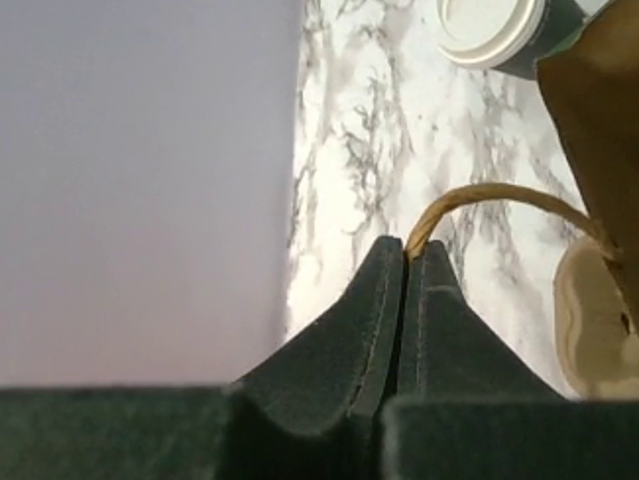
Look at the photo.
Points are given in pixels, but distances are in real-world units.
The distance from the spot at pixel (26, 97) to the spot at pixel (270, 120) is 23.4cm.
Of the spot at pixel (142, 101) and the spot at pixel (297, 376), the more remote from the camera is the spot at pixel (142, 101).
Measured point to point, the spot at pixel (311, 388) and the spot at pixel (297, 376) are 0.4cm apart.
The depth of the spot at pixel (311, 388) is 8.2cm.
